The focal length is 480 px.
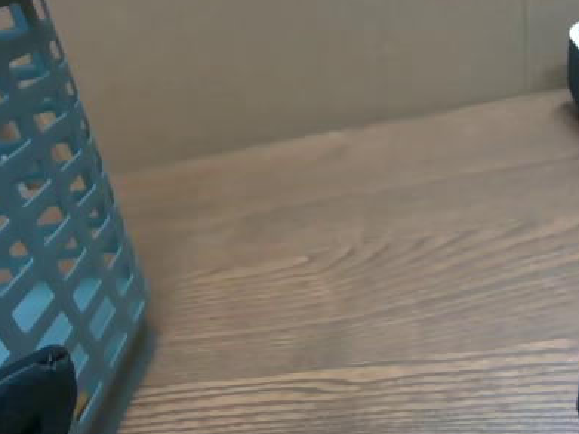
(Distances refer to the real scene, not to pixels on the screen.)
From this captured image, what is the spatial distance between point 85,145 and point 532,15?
50.0 centimetres

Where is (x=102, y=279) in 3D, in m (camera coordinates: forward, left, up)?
(0.309, 0.116, -0.039)

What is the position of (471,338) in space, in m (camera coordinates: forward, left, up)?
(0.298, -0.115, -0.077)

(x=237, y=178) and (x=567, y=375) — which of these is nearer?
(x=567, y=375)

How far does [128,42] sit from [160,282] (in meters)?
0.35

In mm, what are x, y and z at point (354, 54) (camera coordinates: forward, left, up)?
(585, -81, 202)

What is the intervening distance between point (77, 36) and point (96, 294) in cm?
46.5

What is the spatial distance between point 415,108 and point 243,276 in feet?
1.11

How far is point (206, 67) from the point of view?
2.063 ft

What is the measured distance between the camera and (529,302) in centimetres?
30.7

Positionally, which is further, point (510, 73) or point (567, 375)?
point (510, 73)

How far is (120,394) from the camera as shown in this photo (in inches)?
12.70

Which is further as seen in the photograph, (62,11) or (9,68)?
(62,11)

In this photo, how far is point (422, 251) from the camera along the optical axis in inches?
14.96

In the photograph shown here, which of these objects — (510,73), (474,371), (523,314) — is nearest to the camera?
(474,371)

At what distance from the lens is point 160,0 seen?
0.59 m

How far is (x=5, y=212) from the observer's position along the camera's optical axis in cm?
23.5

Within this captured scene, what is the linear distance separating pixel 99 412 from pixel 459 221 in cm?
29.9

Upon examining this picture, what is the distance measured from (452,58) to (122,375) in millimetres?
492

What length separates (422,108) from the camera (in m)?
0.61

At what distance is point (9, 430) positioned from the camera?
0.247ft

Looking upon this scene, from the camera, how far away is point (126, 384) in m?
0.33

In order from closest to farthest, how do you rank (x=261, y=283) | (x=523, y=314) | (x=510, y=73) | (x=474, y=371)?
(x=474, y=371) → (x=523, y=314) → (x=261, y=283) → (x=510, y=73)
